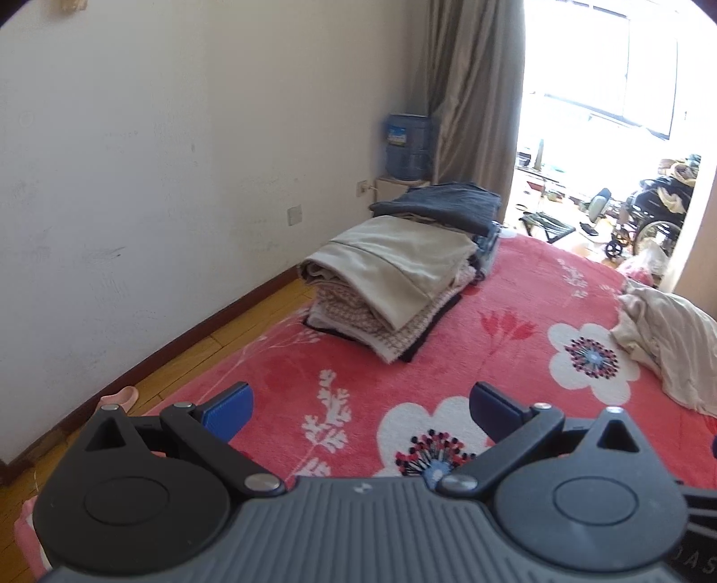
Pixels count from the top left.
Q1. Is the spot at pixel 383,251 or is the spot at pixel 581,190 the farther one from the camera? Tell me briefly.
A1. The spot at pixel 581,190 is further.

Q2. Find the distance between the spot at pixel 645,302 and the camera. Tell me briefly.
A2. Roughly 22.2 in.

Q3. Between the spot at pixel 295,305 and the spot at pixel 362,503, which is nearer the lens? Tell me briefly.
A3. That's the spot at pixel 362,503.

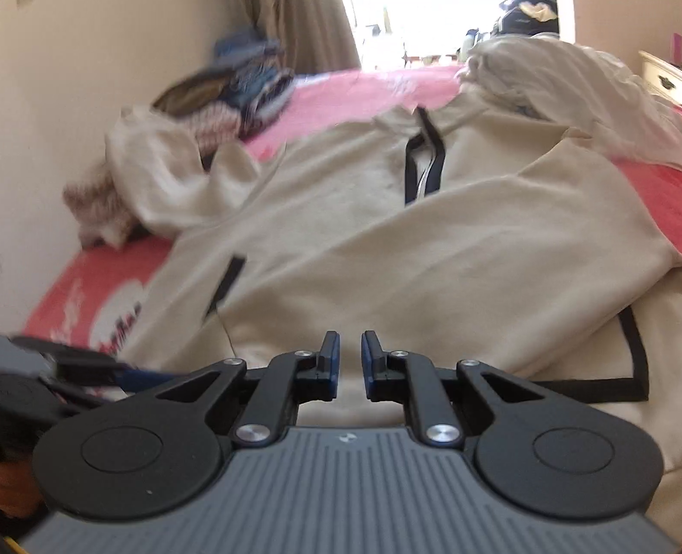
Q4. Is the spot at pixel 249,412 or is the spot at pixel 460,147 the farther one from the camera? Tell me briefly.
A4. The spot at pixel 460,147 is further.

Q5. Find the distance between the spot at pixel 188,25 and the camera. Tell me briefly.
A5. Roughly 43.0 in.

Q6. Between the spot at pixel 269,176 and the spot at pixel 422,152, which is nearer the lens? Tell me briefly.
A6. That's the spot at pixel 422,152.

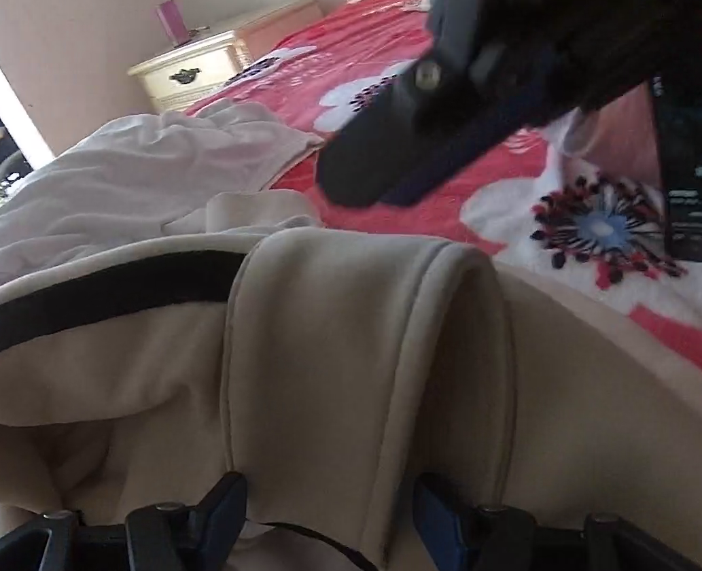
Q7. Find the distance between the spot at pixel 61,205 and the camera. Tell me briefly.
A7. Roughly 18.8 in.

